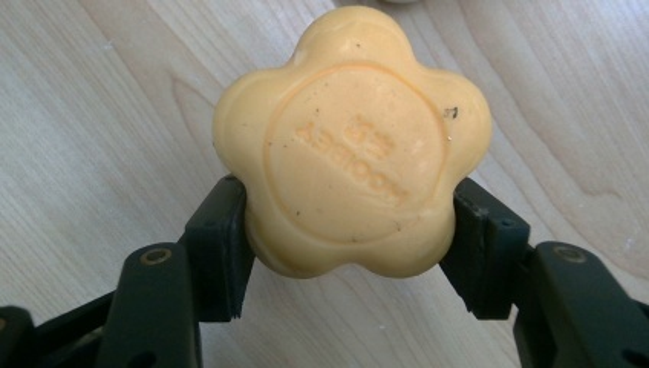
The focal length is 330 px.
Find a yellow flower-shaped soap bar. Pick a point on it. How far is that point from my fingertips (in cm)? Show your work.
Where the fingertips would meet: at (350, 209), depth ≈ 11.2 cm
Yellow flower-shaped soap bar: at (352, 129), depth ≈ 6.8 cm
Forward = object depth − fingertip depth = 6.8 − 11.2 = -4.4 cm
Right of the fingertips ≈ -0.3 cm
Down from the fingertips ≈ -1.9 cm
Total distance = √(forward² + right² + down²) = √((-4.4)² + (-0.3)² + (-1.9)²) = 4.8 cm
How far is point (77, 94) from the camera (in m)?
0.126
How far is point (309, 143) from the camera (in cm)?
6.9
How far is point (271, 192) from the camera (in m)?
0.073
